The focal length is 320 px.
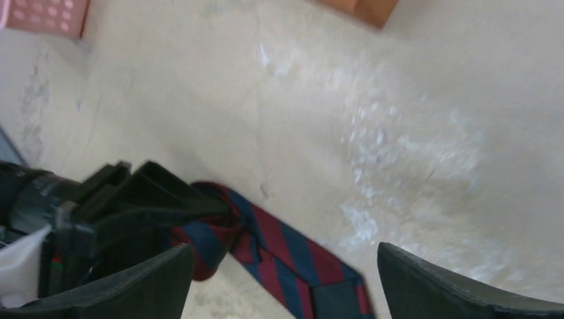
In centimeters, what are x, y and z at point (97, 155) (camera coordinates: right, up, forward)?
(-25.3, 0.5, 43.6)

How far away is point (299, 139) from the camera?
25.6 centimetres

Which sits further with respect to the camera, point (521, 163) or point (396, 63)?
point (396, 63)

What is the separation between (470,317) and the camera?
6.7cm

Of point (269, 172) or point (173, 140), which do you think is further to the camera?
point (173, 140)

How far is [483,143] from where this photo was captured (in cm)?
18.6

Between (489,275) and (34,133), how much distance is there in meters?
0.675

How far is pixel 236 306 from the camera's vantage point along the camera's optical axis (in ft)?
0.995

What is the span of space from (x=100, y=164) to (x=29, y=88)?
10.26 inches

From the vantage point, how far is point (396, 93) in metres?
0.213

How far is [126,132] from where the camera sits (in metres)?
0.394

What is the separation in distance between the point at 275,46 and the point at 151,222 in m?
0.169

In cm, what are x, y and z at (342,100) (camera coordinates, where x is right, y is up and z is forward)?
(4.5, 4.4, 23.4)

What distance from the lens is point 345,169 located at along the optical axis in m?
0.235

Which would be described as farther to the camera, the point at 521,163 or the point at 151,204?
the point at 151,204

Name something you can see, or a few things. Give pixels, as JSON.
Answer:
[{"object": "tie", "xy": [295, 254]}]

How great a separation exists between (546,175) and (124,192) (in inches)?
10.50

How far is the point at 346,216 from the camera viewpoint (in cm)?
23.6
